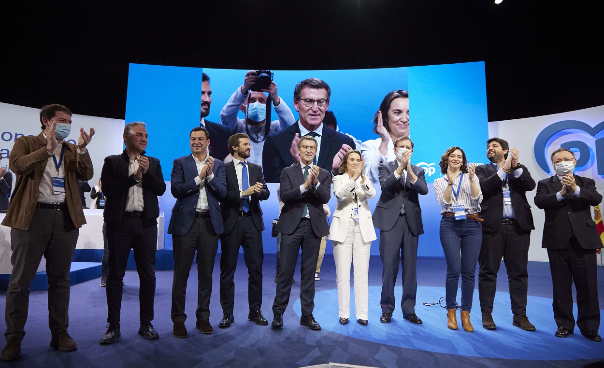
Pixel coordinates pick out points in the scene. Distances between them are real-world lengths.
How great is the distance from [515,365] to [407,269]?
51.8 inches

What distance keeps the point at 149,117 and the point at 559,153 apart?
7.79 m

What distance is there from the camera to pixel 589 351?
282cm

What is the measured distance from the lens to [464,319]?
11.0 feet

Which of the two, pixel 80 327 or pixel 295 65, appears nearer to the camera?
pixel 80 327

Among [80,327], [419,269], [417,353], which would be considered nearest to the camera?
[417,353]

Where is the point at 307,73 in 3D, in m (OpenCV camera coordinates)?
(0.12, -2.64, 8.52)

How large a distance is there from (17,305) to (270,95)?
22.0 ft

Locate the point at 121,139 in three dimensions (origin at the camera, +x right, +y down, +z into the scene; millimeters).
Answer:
(-4725, -1170, 9359)

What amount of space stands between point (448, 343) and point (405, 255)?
0.98 meters

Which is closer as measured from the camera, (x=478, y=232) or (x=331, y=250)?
(x=478, y=232)

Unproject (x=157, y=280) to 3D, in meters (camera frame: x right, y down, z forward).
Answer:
(-2.33, 1.57, 5.79)

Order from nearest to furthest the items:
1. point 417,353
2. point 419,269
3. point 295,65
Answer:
1. point 417,353
2. point 419,269
3. point 295,65

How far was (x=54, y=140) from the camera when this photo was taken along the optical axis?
2.55 m

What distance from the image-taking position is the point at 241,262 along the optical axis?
8359 mm

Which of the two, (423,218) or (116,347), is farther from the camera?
(423,218)

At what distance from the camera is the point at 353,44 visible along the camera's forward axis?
8500 mm

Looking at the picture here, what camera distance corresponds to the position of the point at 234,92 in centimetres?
844

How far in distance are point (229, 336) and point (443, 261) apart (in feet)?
22.4

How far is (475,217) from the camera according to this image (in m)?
3.47

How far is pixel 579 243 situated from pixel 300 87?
6.37 meters

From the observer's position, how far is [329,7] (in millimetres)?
7781

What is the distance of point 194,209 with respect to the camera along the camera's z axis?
10.6 feet
